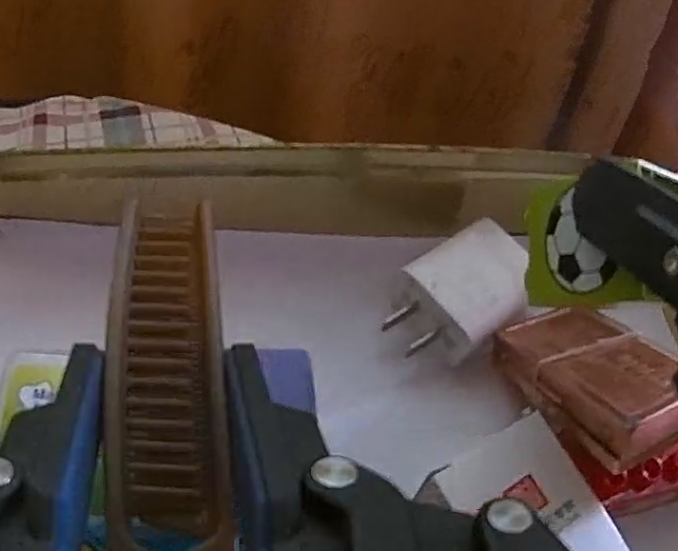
**Question:** The spot at pixel (365,92) vs the spot at pixel (301,482): is the first one nearer the camera?
**Answer:** no

**Question:** The spot at pixel (514,349) vs the spot at pixel (636,138): is the first one nearer the camera?
**Answer:** yes

**Question:** The spot at pixel (160,272) vs the spot at pixel (598,438): is the first one nearer the camera?
**Answer:** yes

**Question:** Between the spot at pixel (497,66) and the spot at pixel (301,482), how far is it in cm?
**Answer:** 42.9 centimeters

**Question:** What's the depth of the spot at pixel (497,66) in this frame in cm?
**Answer:** 44.0 centimeters

**Question:** What is the distance between the spot at pixel (514,349) and the spot at pixel (636,138), measured point to point in cm?
**Answer:** 30.6 centimeters

